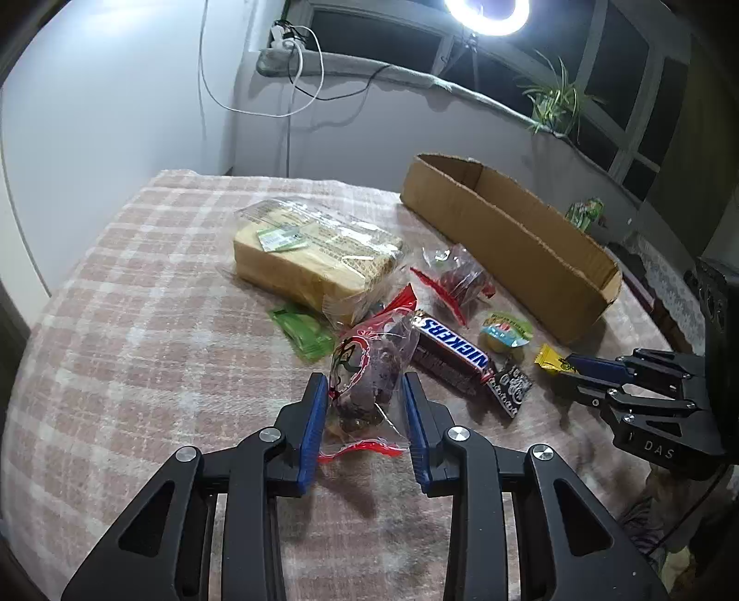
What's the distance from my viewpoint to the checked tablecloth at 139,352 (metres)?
0.122
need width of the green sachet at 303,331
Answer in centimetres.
2.0
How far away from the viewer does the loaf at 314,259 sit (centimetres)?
16.3
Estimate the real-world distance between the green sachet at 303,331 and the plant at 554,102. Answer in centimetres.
86.9
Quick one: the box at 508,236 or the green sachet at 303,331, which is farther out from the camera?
box
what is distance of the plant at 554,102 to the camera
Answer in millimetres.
491
